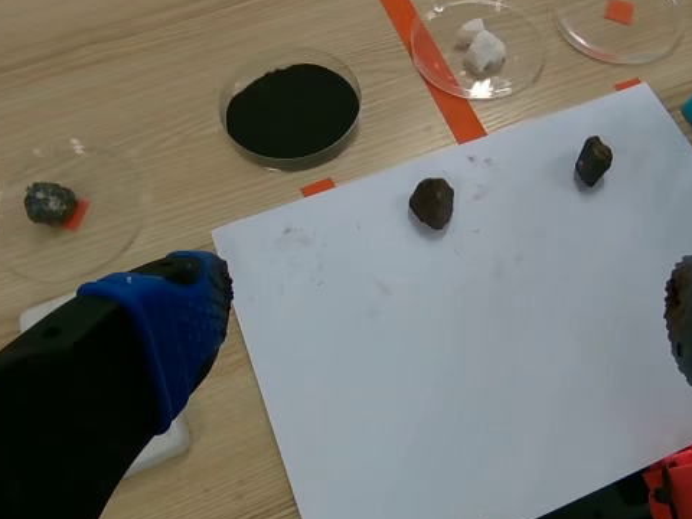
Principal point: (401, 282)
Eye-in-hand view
### Tell me the coordinates of the small dark brown rock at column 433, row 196 in the camera's frame of reference, where the axes are x right, y down, z forward, in mm.
(18, -48, 319)

